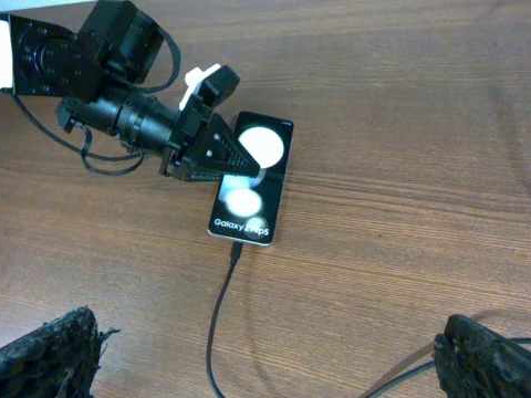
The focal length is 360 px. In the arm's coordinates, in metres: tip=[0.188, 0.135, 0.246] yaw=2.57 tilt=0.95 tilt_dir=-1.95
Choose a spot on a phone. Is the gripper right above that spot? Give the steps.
Phone: pixel (247, 203)
Going straight down, the gripper lands at: (349, 372)
Offset right in the image ~ -0.095 m
Offset up in the image ~ 0.170 m
Image right, in the arm's axes = (cos(yaw), sin(yaw)) = (cos(2.57), sin(2.57)) = (-0.841, 0.541)
Image up, in the arm's axes = (-sin(yaw), cos(yaw)) = (-0.541, -0.841)
Move = offset right * image right + offset up * image up = -0.095 * (-0.841, 0.541) + 0.170 * (-0.541, -0.841) = (-0.012, -0.194) m
New position = tip + move = (0.188, 0.135) + (-0.012, -0.194) = (0.176, -0.059) m
Distance to move = sqrt((-0.012)**2 + (-0.194)**2) = 0.194 m
Lined up (within 0.02 m)? 0.194 >= 0.02, so no
